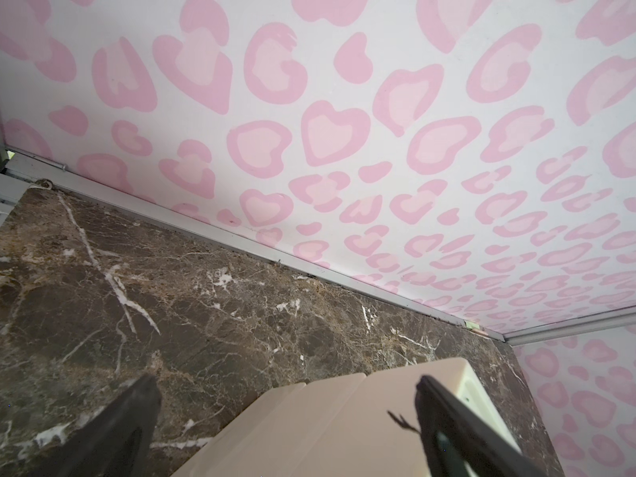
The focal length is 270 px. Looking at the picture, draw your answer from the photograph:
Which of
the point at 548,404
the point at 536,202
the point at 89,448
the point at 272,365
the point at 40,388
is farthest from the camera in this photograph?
the point at 548,404

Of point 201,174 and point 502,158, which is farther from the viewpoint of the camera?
point 502,158

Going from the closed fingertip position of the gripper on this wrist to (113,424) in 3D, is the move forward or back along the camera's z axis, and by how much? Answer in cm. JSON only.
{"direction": "back", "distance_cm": 3.0}

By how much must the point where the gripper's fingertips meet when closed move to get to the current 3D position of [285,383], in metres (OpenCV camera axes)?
(-0.029, 0.112, 0.223)

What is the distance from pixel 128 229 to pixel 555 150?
481 mm

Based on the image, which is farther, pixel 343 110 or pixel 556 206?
pixel 556 206

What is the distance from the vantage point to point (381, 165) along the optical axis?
12.45 inches

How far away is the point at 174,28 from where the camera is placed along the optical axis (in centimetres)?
18.7

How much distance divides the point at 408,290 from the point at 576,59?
16.52 inches

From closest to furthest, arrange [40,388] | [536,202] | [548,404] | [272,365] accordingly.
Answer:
[40,388] < [272,365] < [536,202] < [548,404]

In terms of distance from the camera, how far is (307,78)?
9.06 inches

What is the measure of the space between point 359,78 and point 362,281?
1.226 ft

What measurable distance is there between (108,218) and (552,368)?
1.075 m

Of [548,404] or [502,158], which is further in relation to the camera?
[548,404]

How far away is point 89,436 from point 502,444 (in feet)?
0.332

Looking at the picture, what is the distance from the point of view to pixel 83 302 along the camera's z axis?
21.9cm

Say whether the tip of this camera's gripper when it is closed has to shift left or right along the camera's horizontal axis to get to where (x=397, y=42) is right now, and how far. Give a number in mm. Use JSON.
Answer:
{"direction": "right", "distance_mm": 73}

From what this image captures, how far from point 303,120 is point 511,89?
7.46 inches

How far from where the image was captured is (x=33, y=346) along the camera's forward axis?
7.33 inches

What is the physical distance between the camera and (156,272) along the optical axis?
27.1 centimetres

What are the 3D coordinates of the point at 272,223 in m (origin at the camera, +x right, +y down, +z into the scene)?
(-0.068, -0.019, 0.376)

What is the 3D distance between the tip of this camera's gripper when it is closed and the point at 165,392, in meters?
0.209

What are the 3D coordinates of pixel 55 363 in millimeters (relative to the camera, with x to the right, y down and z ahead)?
(-212, 95, 191)

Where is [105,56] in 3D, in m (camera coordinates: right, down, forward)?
(-0.170, -0.136, 0.193)

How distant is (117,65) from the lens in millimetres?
199

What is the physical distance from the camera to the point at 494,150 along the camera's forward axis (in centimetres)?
31.9

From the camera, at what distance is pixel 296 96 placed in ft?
0.788
